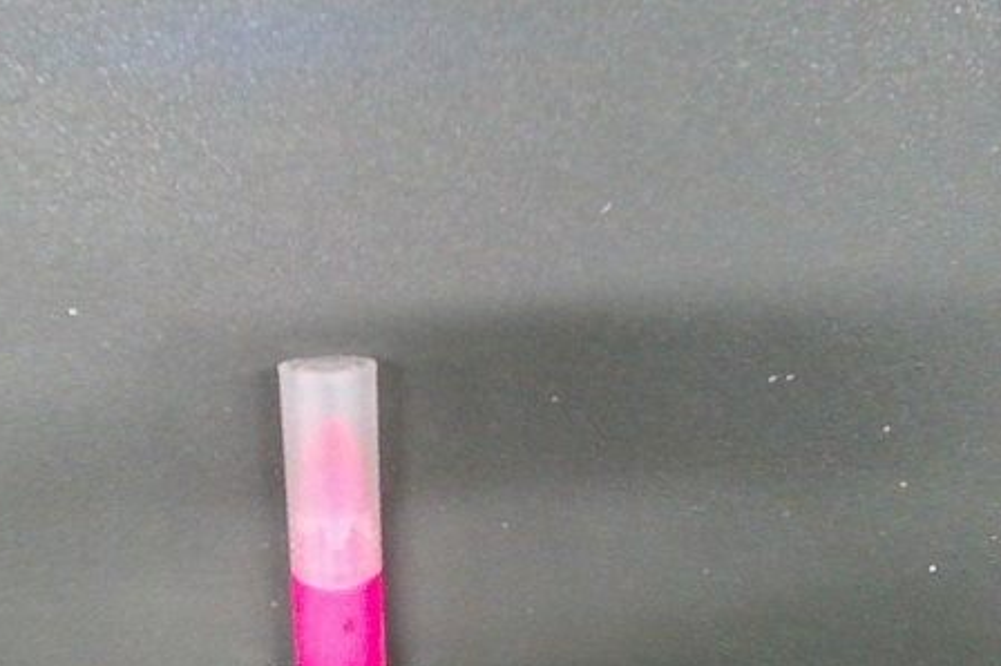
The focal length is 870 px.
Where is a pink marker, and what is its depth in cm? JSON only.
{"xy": [327, 392], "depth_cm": 13.4}
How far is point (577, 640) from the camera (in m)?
0.16
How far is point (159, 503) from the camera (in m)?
0.15
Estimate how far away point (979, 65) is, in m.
0.13
